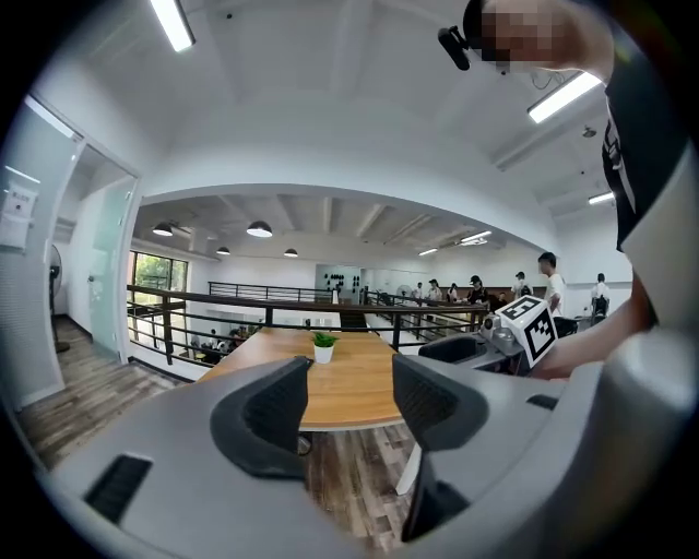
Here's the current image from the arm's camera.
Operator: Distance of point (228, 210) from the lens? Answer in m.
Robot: approx. 4.34 meters
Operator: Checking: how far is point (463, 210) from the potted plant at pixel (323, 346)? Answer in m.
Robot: approx. 2.24 meters
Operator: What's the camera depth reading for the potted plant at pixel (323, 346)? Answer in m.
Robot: approx. 0.82 meters
